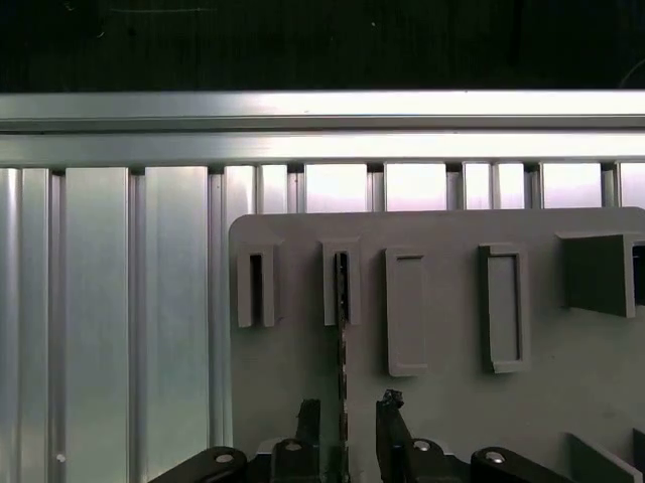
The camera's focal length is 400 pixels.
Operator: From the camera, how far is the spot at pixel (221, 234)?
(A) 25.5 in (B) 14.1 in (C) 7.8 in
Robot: C
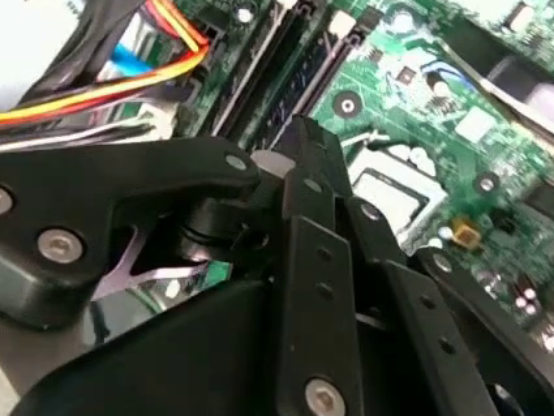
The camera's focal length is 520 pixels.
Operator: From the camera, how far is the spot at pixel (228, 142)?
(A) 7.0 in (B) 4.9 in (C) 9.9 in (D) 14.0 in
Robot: B
